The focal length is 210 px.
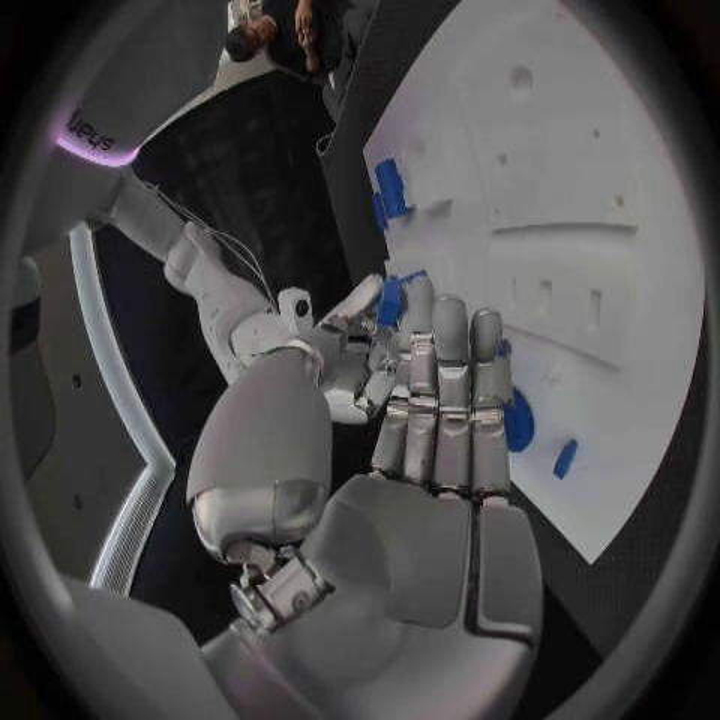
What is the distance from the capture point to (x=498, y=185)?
105 millimetres

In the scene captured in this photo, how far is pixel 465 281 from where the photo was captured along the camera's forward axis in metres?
0.18

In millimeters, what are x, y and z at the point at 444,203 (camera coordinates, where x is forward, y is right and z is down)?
(169, 79, -124)

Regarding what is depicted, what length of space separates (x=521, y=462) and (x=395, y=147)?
12.86 inches

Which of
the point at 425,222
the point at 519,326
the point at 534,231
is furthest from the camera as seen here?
the point at 425,222

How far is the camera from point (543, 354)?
0.394 feet

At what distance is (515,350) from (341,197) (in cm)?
48.3

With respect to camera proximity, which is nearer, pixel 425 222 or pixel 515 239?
pixel 515 239

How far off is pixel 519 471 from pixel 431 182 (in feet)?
0.85

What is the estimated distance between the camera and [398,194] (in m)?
0.21

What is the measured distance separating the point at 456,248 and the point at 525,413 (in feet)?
0.46

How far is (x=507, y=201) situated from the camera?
0.10 metres

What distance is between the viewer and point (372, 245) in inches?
15.30

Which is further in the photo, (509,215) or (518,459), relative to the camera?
(518,459)

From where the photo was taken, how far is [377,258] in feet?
1.27

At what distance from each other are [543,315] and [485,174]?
94mm

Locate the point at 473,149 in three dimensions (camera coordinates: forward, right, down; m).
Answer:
(0.112, 0.084, -0.131)

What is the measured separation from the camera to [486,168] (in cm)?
10.9

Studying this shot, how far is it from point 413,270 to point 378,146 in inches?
6.00

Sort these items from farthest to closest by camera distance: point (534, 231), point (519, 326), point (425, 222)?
point (425, 222)
point (519, 326)
point (534, 231)

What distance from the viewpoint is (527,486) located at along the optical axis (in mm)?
166

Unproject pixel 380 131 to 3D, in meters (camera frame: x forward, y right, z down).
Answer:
(0.204, 0.021, -0.243)

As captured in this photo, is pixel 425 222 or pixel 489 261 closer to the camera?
pixel 489 261
